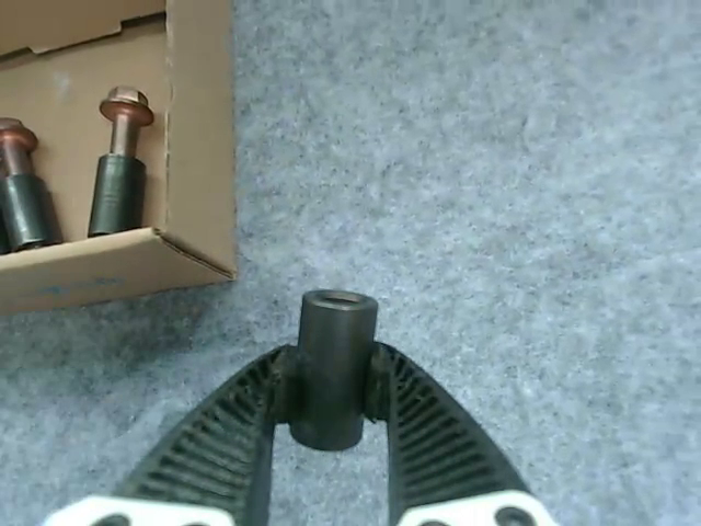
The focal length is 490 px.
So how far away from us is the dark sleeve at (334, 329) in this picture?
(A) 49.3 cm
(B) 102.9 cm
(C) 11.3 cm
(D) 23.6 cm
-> C
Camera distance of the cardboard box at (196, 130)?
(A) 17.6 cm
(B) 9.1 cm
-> A
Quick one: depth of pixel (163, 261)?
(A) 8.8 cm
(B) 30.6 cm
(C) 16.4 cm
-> C
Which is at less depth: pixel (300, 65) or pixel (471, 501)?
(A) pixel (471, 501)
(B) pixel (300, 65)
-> A
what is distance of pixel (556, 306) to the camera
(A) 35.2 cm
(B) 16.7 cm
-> B
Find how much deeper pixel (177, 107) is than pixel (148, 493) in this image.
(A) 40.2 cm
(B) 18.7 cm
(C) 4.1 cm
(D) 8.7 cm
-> D
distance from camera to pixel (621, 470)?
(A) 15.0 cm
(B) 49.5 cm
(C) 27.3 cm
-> A
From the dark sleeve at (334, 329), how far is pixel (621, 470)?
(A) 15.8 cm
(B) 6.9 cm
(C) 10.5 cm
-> C
